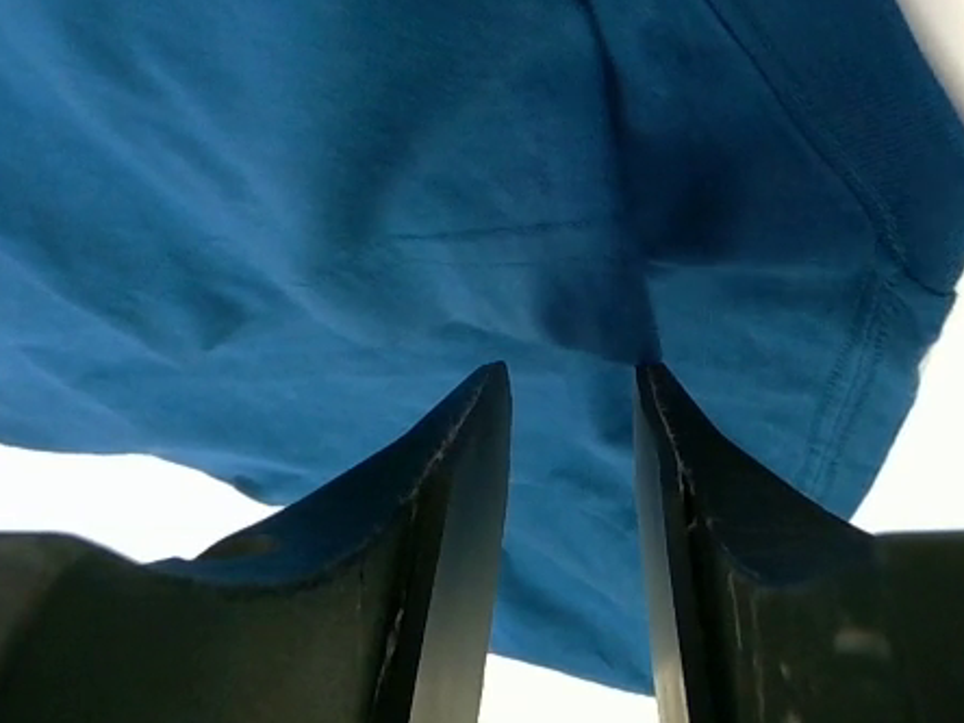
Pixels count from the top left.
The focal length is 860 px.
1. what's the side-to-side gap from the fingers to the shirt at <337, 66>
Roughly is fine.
Left by 3 centimeters
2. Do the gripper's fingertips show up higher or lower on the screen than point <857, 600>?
Higher
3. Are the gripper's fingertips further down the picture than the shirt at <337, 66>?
Yes
